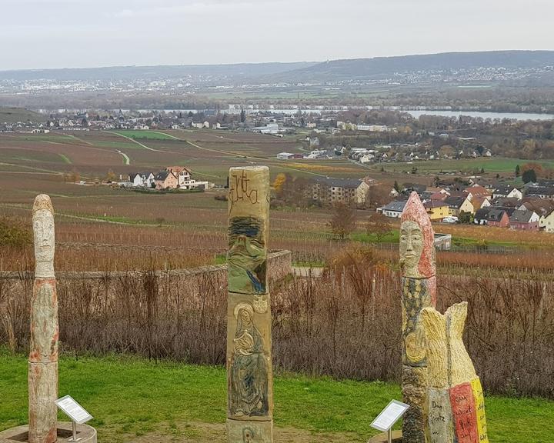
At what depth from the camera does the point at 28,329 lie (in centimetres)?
1758

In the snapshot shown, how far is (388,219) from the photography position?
44.6 metres

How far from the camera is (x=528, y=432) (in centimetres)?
1214

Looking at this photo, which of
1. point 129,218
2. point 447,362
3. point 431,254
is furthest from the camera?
point 129,218

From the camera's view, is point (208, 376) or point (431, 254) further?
point (208, 376)

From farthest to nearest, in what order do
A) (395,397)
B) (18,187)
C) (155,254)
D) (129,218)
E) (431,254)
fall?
(18,187) > (129,218) > (155,254) > (395,397) > (431,254)

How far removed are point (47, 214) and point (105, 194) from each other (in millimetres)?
43210

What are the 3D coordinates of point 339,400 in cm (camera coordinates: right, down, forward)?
(91, 260, 1357)

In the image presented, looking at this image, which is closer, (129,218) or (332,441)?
(332,441)

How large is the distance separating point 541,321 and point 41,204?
9.60 metres

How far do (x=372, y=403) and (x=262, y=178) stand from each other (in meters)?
4.91

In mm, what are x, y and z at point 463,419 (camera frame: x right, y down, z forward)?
(1396, 1482, 6977)

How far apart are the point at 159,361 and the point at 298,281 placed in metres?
6.24

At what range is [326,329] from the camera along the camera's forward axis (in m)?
16.8

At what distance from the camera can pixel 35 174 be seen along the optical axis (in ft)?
211

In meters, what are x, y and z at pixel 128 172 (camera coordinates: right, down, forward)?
(-10.96, -3.60, 68.62)

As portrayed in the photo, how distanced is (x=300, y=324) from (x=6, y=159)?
61684 mm

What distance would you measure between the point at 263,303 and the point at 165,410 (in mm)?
3903

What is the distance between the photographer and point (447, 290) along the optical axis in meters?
18.2

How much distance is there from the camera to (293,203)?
53.3 m

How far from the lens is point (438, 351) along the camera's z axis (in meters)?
7.11

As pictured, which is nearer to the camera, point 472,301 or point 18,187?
point 472,301

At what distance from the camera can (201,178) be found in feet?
212
